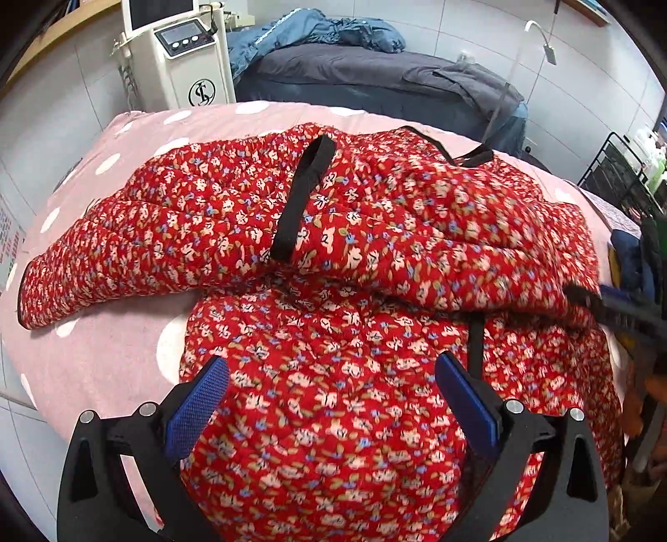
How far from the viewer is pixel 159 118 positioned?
0.44 m

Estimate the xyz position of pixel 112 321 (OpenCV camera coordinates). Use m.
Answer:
(-0.218, 0.038, 0.184)

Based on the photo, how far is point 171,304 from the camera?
19.9cm

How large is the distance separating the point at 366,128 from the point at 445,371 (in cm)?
40.2

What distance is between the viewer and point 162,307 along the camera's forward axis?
19.8 centimetres

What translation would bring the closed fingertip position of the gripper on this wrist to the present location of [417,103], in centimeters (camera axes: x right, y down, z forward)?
(29.5, -66.7, 58.4)

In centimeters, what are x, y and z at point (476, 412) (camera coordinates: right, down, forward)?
(4.9, 4.4, 7.0)

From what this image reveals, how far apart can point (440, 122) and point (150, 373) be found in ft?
3.27

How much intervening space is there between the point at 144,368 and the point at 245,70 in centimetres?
145.8

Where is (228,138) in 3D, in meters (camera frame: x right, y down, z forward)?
(-0.167, -0.230, 0.341)

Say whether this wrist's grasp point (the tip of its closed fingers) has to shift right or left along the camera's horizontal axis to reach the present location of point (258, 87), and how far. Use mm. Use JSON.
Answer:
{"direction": "left", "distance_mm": 386}

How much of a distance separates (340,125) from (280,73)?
3.117 ft

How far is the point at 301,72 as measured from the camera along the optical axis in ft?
2.85

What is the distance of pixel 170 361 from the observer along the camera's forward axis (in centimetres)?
17.3

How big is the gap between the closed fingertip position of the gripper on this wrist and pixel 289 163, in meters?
0.20

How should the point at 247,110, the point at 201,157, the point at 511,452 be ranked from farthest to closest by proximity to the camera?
the point at 247,110
the point at 201,157
the point at 511,452

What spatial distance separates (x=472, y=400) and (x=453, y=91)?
0.92m

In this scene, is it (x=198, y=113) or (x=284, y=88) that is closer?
(x=198, y=113)

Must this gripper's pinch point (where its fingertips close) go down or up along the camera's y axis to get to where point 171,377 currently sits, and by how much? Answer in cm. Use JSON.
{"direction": "down", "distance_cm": 4.0}

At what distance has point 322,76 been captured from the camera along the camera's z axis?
83.7 cm

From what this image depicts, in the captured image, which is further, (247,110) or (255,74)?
(255,74)

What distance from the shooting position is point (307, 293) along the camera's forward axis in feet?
0.66

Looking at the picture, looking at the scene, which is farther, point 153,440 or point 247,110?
point 247,110

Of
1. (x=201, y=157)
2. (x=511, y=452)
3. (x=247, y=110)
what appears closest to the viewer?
(x=511, y=452)

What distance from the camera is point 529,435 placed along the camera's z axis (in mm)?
47

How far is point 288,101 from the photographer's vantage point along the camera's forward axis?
1.01 metres

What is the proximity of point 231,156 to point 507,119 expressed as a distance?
2.954 feet
